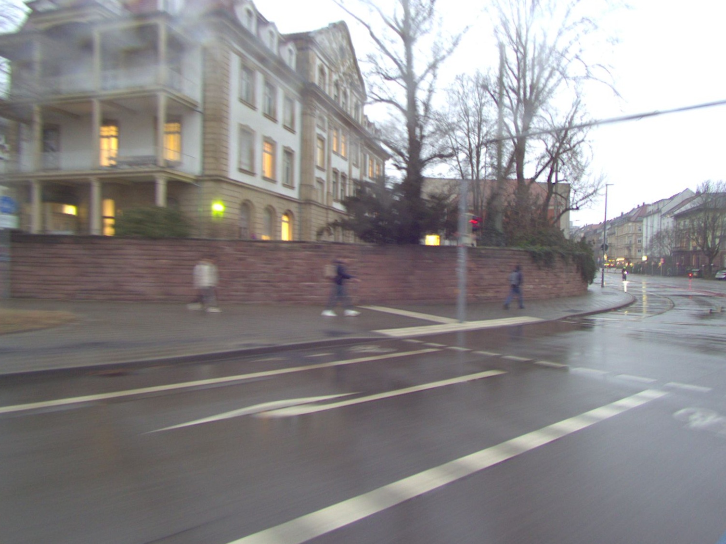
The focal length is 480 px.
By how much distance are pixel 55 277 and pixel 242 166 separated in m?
16.7

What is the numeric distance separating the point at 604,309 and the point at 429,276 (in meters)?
7.14

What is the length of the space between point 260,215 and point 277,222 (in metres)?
2.51

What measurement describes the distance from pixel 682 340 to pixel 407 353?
9.89m

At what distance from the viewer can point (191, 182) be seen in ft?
95.7

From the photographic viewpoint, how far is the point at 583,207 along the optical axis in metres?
35.7

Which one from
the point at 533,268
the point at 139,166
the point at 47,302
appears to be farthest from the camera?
the point at 139,166

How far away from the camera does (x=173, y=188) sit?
97.0ft

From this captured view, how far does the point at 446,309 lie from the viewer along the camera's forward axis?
55.6 feet

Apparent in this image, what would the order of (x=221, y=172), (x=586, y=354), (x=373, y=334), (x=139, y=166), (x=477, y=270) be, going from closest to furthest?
(x=586, y=354), (x=373, y=334), (x=477, y=270), (x=139, y=166), (x=221, y=172)

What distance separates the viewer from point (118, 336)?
9.67 m

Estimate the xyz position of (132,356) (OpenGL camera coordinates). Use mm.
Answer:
(-3788, -1330, -8011)

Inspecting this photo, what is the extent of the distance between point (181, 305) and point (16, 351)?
25.3ft

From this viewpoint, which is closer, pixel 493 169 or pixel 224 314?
pixel 224 314

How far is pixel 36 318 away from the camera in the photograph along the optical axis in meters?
11.2

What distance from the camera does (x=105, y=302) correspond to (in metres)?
16.4

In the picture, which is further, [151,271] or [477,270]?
[477,270]

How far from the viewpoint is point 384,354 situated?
59.9 feet

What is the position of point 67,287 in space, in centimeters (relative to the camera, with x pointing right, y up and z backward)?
(-1006, -52, -1670)

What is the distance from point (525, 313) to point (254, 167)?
22.2 m

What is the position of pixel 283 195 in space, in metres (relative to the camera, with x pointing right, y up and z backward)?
(-5.93, 5.56, -36.23)

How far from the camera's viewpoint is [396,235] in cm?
1851

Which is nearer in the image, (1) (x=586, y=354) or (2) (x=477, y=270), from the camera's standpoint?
(1) (x=586, y=354)
